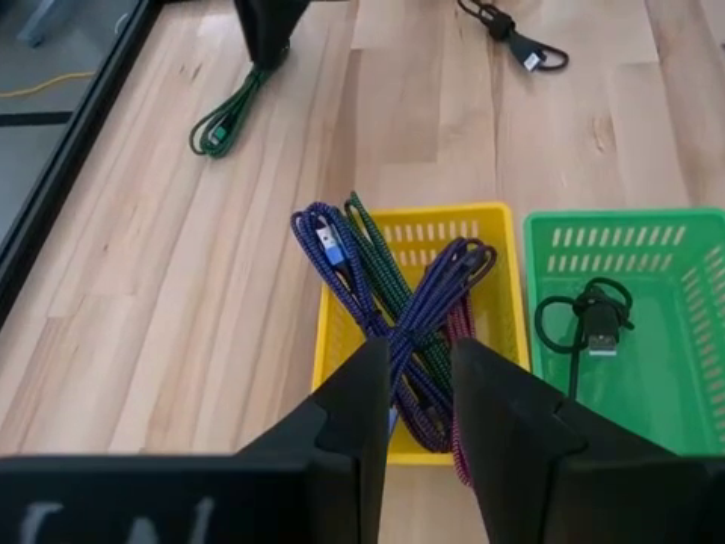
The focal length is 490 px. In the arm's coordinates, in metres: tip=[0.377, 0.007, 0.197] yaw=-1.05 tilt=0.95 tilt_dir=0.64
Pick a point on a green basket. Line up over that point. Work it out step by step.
Green basket: pixel (709, 302)
Going straight down, the gripper lands at: (457, 509)
Gap right in the image ≈ 0.154 m
Gap up in the image ≈ 0.098 m
Image right, in the arm's axes = (cos(yaw), sin(yaw)) = (cos(-1.05), sin(-1.05)) = (0.498, -0.867)
Image up, in the arm's axes = (-sin(yaw), cos(yaw)) = (0.867, 0.498)
Move = gap right * image right + gap up * image up = 0.154 * (0.498, -0.867) + 0.098 * (0.867, 0.498) = (0.162, -0.085) m
Target = tip + move = (0.377, 0.007) + (0.162, -0.085) = (0.539, -0.078) m
Length of the move = sqrt(0.162^2 + (-0.085)^2) = 0.183 m
Already lined up (within 0.02 m)? 0.183 >= 0.02, so no
